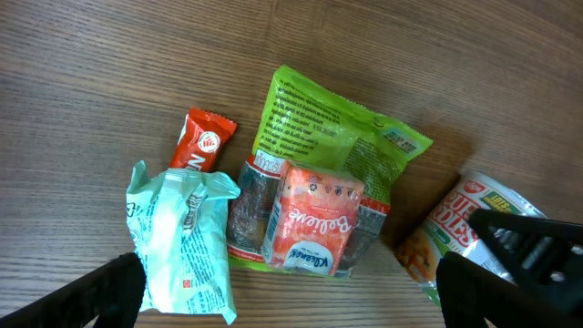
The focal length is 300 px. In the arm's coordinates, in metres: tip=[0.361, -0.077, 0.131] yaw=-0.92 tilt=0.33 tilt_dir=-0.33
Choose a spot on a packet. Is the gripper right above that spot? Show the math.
Packet: pixel (177, 201)
Where the gripper would land: (242, 164)
Error right in the picture ≈ -0.043 m
Error up in the picture ≈ -0.011 m
Picture right, in the arm's axes = (cos(yaw), sin(yaw)) = (cos(-0.92), sin(-0.92)) = (0.606, -0.796)
Picture up, in the arm's axes = (-sin(yaw), cos(yaw)) = (0.796, 0.606)
Move = error right × picture right + error up × picture up = -0.043 × (0.606, -0.796) + (-0.011) × (0.796, 0.606) = (-0.035, 0.028) m
Target = tip + move = (0.361, -0.077) + (-0.035, 0.028) = (0.326, -0.049) m
Distance to move = √((-0.035)² + 0.028²) = 0.045 m
Lined up (within 0.02 m)? 0.045 ≥ 0.02, so no
